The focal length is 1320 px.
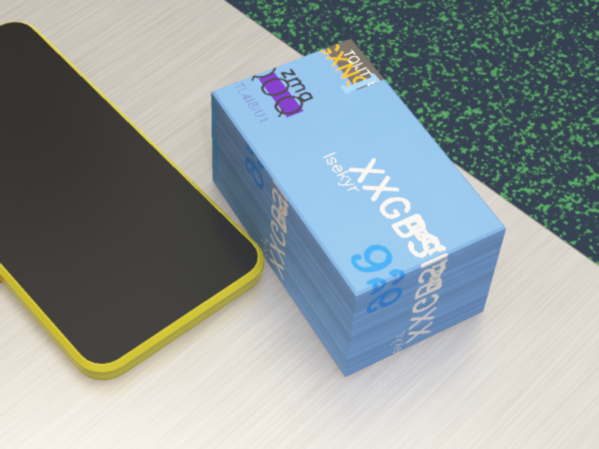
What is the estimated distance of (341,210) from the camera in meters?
0.400

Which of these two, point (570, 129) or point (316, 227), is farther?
point (570, 129)

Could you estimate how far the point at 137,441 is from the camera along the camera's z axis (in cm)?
40.2

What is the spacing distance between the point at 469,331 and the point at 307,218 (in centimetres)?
7.3

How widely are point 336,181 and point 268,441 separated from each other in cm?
8.2

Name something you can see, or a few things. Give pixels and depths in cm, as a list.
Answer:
- box [353,204]: 40.1 cm

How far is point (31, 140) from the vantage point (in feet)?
1.513

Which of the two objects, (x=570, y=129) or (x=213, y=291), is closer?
(x=213, y=291)

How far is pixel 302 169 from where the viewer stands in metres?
0.409

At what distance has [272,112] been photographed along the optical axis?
423 millimetres

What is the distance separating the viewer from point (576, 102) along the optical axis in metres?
1.427

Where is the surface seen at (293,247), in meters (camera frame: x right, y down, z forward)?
(-0.002, 0.007, 0.414)

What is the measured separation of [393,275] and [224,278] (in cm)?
6.8

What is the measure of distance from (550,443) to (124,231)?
154mm

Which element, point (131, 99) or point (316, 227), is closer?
point (316, 227)

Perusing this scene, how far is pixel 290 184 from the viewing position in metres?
0.405

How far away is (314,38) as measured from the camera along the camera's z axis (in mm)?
1469

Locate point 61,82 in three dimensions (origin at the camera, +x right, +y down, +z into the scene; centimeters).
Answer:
(-8.6, -5.1, 47.9)
